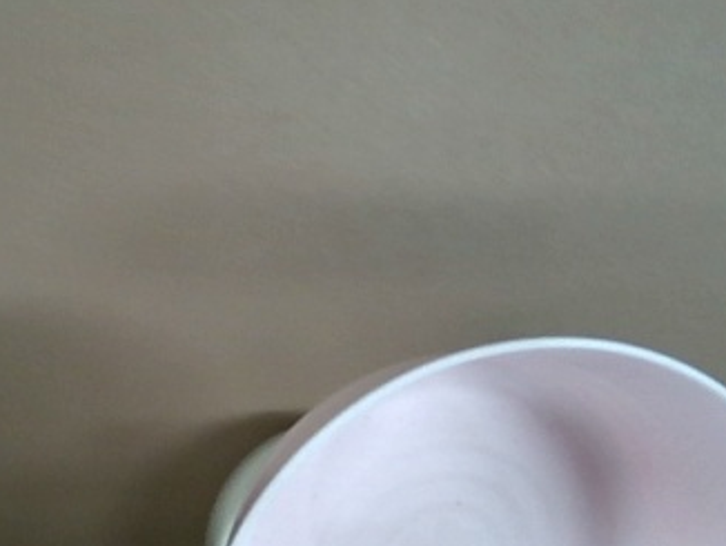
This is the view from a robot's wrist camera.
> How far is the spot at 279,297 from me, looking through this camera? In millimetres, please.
That's 325mm.
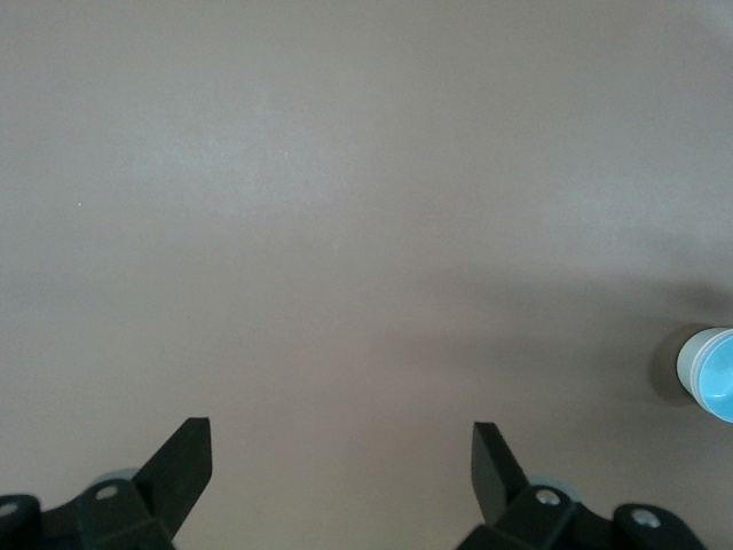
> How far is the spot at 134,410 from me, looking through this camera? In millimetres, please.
That's 614mm.
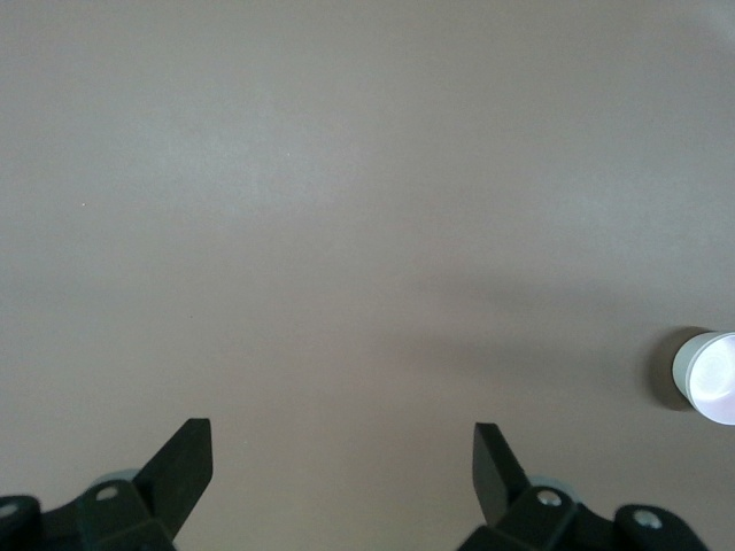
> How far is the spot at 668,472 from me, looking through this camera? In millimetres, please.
That's 608mm.
